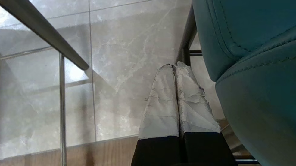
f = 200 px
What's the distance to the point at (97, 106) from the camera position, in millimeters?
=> 746 mm
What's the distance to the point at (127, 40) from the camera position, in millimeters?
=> 841 mm
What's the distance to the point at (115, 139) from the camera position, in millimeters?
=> 697 mm
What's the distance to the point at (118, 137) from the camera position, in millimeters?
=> 698 mm
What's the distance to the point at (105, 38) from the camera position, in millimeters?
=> 854 mm
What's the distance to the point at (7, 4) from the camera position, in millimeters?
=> 419 mm
